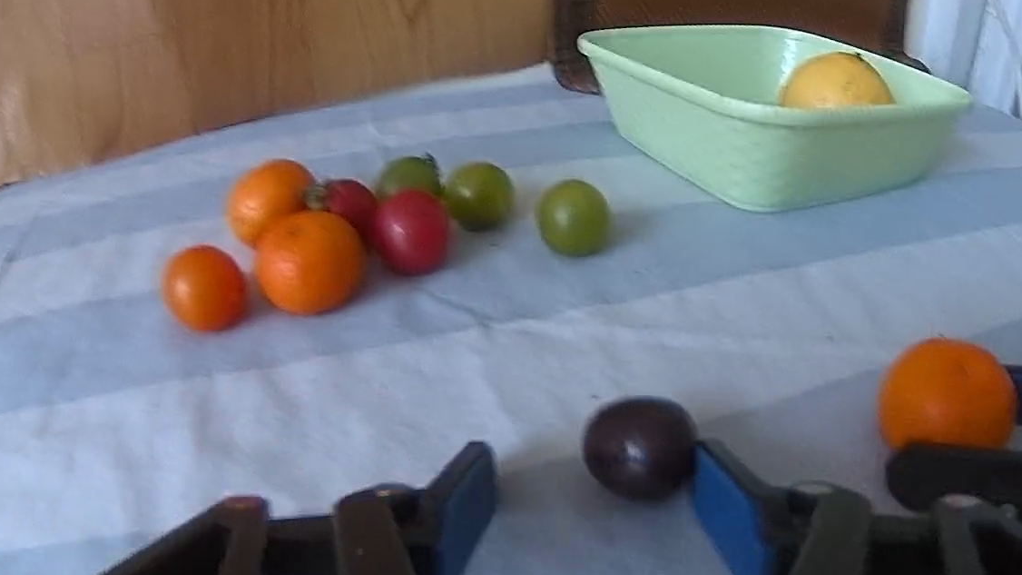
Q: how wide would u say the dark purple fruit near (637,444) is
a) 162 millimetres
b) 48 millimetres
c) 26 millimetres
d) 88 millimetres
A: c)
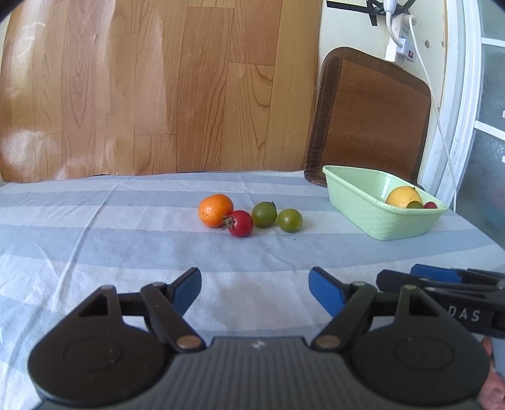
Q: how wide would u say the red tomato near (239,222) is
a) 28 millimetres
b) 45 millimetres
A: a)
